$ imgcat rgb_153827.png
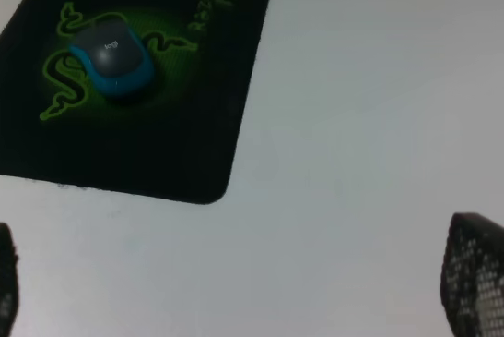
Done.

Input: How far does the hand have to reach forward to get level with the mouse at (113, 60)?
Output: ~34.9 cm
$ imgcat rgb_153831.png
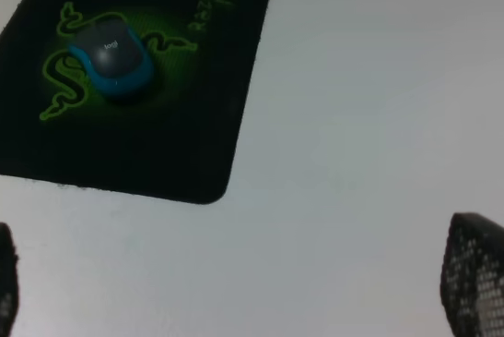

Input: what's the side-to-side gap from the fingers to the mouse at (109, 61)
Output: left: 7.6 cm
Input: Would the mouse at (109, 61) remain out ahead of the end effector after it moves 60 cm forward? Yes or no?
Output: no
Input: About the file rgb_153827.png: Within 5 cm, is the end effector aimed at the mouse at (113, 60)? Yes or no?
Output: no
